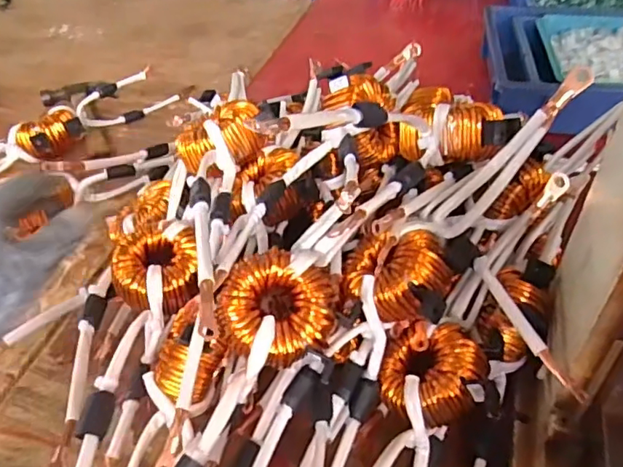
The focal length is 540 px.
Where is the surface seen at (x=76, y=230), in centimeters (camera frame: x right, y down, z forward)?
(-15.0, -0.2, 34.7)

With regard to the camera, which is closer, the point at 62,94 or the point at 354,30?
the point at 62,94

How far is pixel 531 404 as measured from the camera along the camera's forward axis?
435mm

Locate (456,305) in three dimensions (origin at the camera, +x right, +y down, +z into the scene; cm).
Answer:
(11.9, 5.9, 44.6)

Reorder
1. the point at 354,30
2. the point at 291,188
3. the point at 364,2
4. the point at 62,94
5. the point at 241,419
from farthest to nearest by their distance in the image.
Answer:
the point at 364,2 > the point at 354,30 > the point at 62,94 > the point at 291,188 > the point at 241,419

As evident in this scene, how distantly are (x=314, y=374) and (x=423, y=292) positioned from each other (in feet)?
0.322

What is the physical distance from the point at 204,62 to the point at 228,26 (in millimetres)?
158

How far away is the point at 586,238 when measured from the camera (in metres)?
0.385

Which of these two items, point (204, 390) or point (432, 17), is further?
point (432, 17)

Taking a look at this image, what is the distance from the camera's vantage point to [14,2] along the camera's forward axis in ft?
3.687

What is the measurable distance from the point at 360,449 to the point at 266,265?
16.7cm

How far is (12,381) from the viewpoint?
0.470 metres

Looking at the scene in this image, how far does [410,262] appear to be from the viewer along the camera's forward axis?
404 mm

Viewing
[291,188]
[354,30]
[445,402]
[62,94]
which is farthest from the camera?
[354,30]

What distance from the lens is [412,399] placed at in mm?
388

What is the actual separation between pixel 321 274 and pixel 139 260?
0.544 feet

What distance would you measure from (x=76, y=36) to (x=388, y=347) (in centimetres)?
87.8

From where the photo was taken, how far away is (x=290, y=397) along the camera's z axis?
15.00 inches

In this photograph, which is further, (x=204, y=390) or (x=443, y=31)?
(x=443, y=31)

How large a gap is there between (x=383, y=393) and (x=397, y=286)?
0.267ft

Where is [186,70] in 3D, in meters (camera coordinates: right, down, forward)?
(-0.208, -0.272, 0.907)

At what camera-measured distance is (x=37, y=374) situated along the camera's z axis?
1.536ft

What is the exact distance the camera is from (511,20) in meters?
0.894
